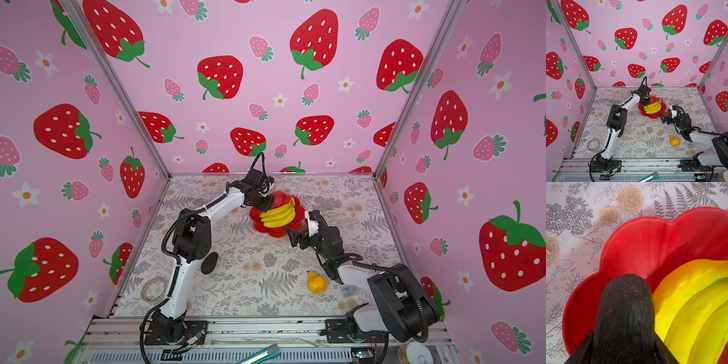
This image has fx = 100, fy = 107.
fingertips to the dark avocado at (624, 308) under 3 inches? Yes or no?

yes

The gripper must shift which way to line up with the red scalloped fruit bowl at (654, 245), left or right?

right

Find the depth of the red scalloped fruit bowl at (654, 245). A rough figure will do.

about 5 inches

